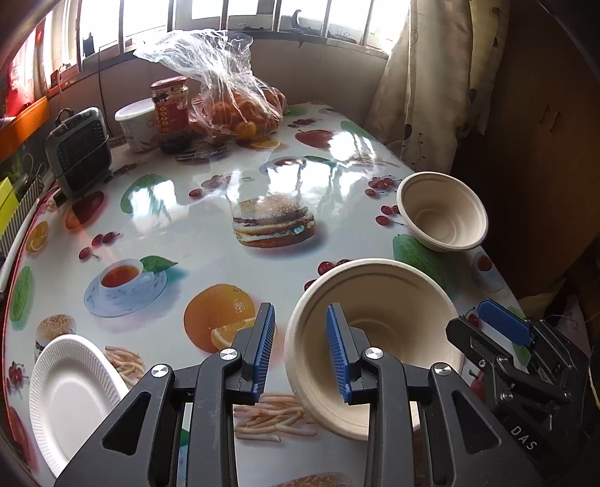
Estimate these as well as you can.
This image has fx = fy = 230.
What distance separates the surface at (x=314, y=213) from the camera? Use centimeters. 27.8 cm
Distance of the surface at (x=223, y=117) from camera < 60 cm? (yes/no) yes
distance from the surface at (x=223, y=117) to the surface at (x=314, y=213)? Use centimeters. 25.3 cm
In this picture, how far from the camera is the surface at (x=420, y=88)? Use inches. 15.4 in
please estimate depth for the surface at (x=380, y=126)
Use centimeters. 64.8 cm
